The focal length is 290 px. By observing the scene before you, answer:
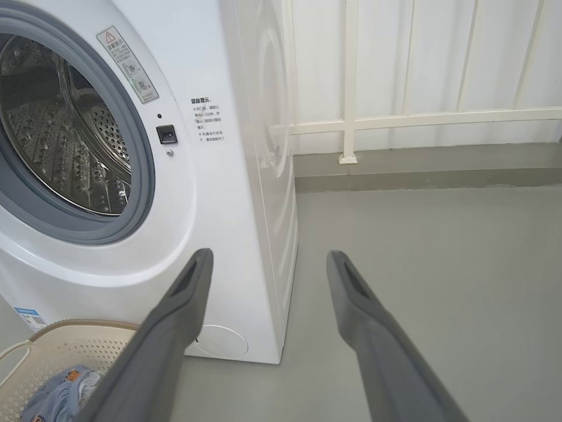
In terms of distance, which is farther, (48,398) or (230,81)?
(48,398)

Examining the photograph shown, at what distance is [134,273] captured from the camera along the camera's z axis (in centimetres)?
47.0

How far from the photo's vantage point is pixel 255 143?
360 millimetres

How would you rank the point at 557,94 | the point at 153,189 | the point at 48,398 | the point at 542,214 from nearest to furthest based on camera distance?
the point at 153,189, the point at 48,398, the point at 542,214, the point at 557,94

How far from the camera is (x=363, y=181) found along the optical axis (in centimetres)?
104.6

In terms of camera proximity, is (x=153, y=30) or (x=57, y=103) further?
(x=57, y=103)

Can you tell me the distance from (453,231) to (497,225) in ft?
0.398

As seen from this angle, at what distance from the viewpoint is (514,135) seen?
1.091 m

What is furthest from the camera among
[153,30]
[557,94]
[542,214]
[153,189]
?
[557,94]

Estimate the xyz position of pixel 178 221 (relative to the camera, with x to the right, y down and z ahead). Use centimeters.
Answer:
(-14.7, 1.4, 40.3)

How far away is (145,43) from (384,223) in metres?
0.787

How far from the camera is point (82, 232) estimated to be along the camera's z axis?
44.0 cm

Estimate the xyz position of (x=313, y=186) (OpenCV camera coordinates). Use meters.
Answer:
(0.121, -0.092, 1.083)

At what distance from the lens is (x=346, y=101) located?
1.017 metres

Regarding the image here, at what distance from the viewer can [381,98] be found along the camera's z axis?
103.3 cm

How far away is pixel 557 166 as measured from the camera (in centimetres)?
92.8

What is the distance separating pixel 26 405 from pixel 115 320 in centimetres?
20.2

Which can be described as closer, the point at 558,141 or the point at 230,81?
the point at 230,81

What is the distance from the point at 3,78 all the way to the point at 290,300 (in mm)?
691

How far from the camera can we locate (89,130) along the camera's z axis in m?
0.628

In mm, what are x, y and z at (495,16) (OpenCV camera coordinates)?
(646, -585, 863)

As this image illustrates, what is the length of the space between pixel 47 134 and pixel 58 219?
226 mm

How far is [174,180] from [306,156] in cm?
89.0
